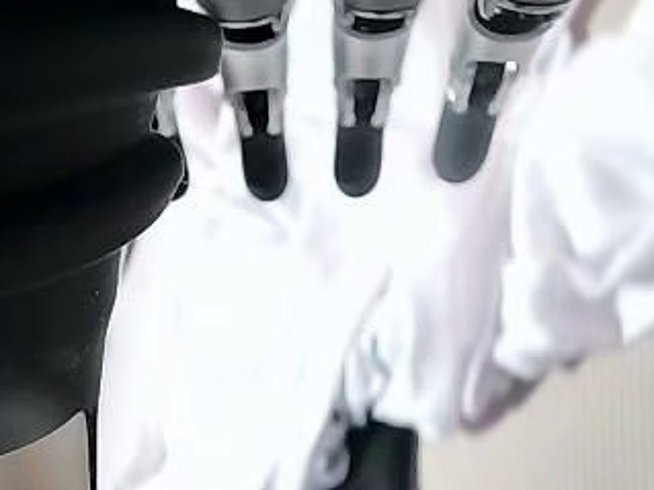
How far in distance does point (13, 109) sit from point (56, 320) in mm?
23

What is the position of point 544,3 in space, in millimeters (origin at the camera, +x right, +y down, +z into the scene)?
(34, -38, 116)

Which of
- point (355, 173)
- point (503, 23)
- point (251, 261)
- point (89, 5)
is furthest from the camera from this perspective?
point (251, 261)

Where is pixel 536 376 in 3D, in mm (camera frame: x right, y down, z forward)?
(82, 52, 259)

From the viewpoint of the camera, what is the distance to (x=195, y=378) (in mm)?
394

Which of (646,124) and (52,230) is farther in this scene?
(646,124)

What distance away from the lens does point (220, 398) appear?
0.374 meters

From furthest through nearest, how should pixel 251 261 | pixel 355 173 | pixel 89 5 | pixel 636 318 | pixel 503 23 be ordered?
pixel 251 261 > pixel 636 318 > pixel 355 173 > pixel 503 23 > pixel 89 5

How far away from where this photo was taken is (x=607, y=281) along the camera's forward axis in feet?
0.802

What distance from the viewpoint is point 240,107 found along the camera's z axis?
0.151m

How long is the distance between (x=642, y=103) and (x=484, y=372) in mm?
111

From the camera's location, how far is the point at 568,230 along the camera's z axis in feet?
0.833

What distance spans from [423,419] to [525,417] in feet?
0.150

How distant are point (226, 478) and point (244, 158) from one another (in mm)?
259

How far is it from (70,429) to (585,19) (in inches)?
10.71

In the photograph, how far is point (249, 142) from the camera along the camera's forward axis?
0.160 metres

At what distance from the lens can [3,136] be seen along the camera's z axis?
0.174 feet

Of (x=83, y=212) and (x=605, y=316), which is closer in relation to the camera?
(x=83, y=212)

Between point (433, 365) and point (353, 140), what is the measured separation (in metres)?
0.144

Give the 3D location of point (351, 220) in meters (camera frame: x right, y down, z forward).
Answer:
(0.012, -0.012, 0.322)

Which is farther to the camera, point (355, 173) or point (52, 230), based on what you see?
point (355, 173)

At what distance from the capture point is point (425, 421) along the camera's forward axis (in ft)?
0.941

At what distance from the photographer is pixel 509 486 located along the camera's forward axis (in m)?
0.259
